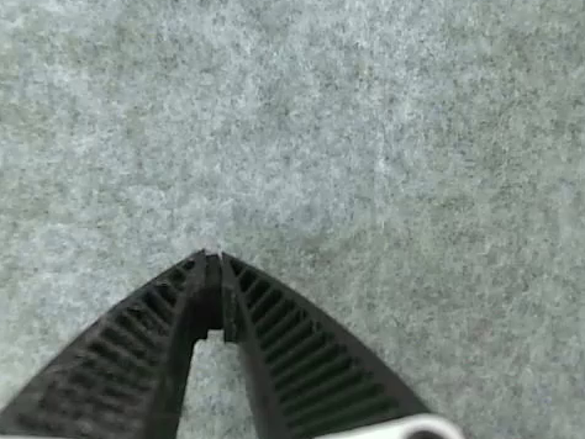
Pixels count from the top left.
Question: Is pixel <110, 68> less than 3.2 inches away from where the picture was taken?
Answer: no

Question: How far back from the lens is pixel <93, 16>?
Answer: 6.5 inches

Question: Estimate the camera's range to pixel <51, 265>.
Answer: 6.6 inches

